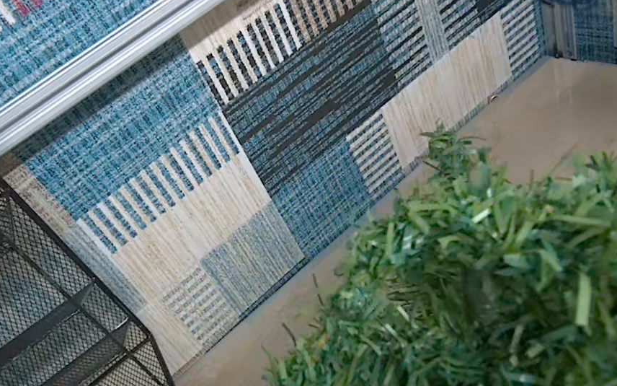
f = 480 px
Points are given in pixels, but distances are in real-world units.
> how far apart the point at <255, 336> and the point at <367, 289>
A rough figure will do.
21 in
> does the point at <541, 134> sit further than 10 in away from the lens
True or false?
True
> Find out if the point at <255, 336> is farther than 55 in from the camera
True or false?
False
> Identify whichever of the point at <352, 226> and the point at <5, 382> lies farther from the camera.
The point at <352, 226>
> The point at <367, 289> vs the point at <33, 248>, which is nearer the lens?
The point at <367, 289>
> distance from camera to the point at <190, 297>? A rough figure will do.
26 in
